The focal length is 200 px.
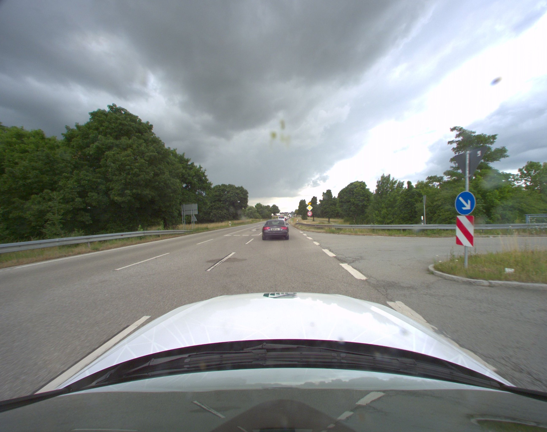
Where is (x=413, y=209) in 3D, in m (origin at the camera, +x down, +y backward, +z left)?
(-0.73, -27.85, -18.50)

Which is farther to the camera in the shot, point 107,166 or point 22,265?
point 107,166

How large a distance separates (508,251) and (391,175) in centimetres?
3359

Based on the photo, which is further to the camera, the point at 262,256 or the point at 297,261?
the point at 262,256

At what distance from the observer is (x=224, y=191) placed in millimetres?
50621

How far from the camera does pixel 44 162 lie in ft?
46.7

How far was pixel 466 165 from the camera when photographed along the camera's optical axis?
20724 millimetres

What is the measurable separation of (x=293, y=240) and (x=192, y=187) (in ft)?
80.3

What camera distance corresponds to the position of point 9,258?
726 cm

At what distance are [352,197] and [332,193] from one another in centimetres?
2051

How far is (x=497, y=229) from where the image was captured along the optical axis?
12806 millimetres

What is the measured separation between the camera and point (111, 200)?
18.2 metres

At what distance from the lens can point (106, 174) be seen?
54.9ft

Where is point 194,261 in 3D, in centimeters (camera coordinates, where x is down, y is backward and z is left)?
(163, -715, 291)

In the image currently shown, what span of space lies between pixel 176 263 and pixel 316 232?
14923 mm

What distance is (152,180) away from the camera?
1746cm

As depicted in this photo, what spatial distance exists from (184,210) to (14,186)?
1317cm

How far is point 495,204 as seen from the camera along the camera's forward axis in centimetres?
1487

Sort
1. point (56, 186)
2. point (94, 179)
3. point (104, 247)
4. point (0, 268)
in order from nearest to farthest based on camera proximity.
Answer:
1. point (0, 268)
2. point (104, 247)
3. point (56, 186)
4. point (94, 179)

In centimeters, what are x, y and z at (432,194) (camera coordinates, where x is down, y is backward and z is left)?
(-223, -2300, -1739)

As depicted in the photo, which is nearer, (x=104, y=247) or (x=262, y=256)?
(x=262, y=256)

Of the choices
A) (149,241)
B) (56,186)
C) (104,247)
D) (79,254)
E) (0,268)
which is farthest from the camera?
(56,186)

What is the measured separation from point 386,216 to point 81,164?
37287mm
